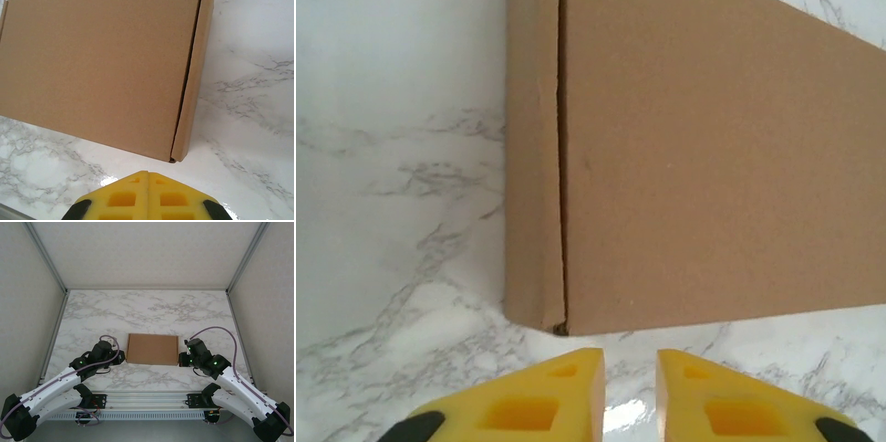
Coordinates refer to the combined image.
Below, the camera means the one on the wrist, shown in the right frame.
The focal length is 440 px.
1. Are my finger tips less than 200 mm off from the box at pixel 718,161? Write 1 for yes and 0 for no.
1
